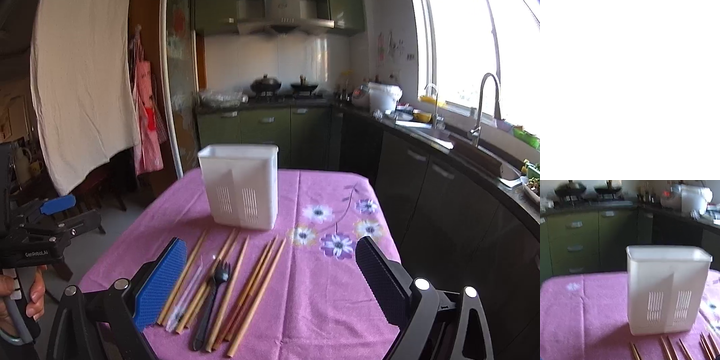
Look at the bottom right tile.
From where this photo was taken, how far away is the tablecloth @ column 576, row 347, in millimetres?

346

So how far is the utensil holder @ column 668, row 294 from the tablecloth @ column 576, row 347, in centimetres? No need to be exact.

19

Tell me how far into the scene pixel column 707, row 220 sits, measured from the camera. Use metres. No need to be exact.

1.28

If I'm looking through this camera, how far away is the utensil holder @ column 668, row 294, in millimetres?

350

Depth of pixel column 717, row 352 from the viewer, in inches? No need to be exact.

13

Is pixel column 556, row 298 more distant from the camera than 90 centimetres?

No

